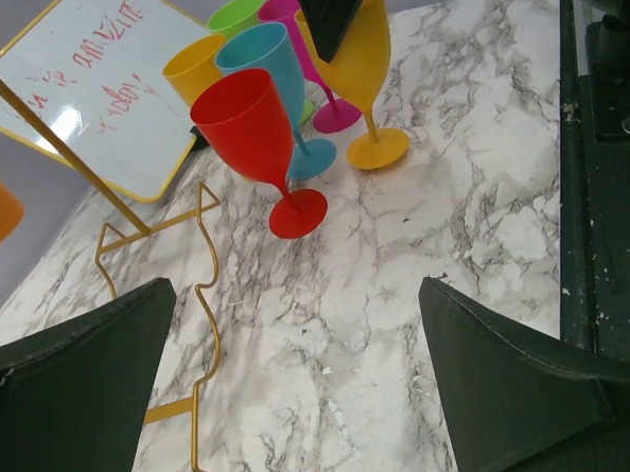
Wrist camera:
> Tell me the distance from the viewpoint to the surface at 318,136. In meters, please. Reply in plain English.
Its depth is about 0.576 metres.
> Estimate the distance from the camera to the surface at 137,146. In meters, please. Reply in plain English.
I'd estimate 0.608 metres.
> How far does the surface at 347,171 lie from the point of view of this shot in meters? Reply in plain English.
Close to 0.510 metres.
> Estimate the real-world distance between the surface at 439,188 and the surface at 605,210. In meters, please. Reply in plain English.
About 0.149 metres.
